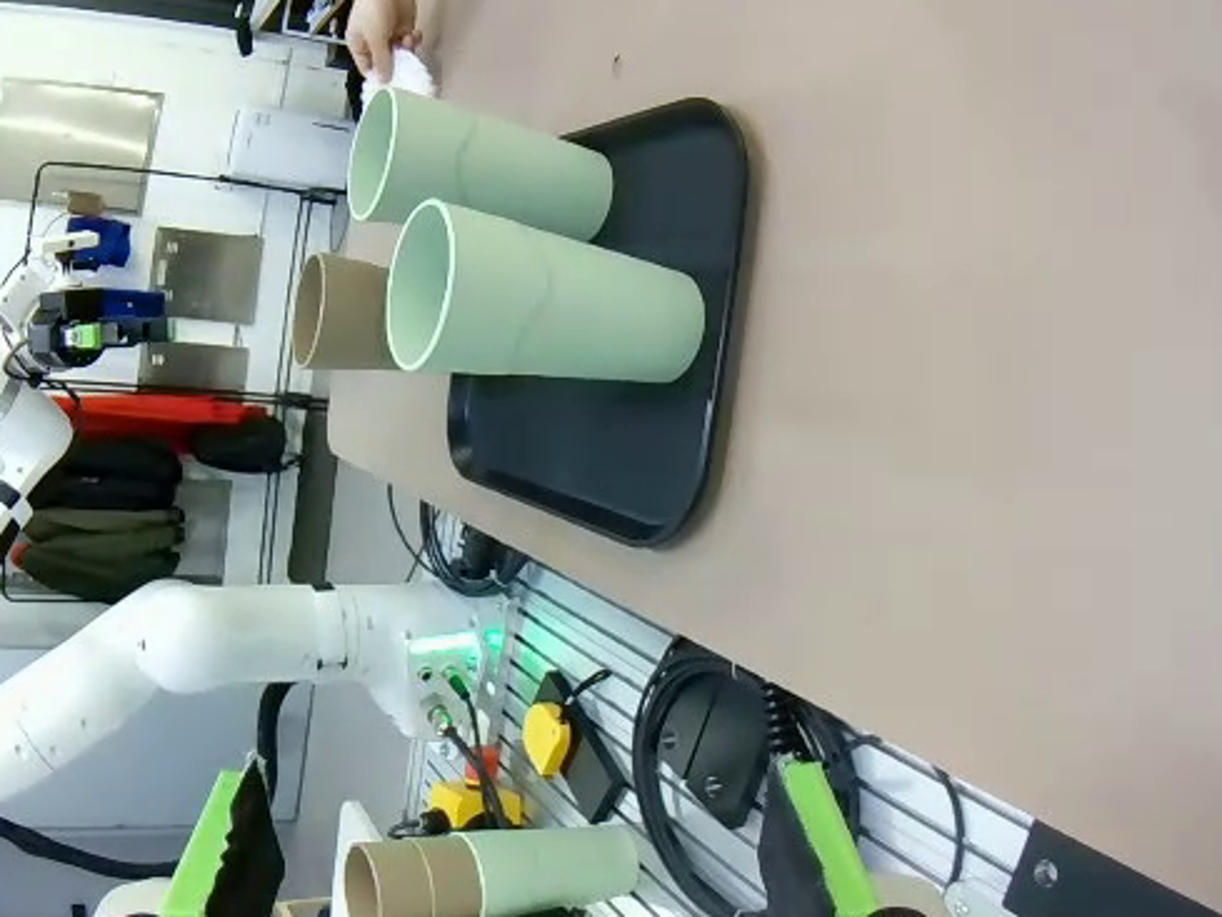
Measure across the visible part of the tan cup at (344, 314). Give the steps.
Real span ~ 7.9 cm
Edge pixels: (344, 258), (344, 368)
Apparent span = 368 - 258 = 110 px
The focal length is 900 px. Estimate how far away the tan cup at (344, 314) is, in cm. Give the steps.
Distance = focal length * real span / apparent span = 900 * 7.9 / 110 = 64.6 cm
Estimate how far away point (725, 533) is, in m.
0.47
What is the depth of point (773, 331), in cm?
43.8
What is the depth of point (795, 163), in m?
0.42
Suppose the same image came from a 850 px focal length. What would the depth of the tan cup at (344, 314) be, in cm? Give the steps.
Distance = focal length * real span / apparent span = 850 * 7.9 / 110 = 61.0 cm
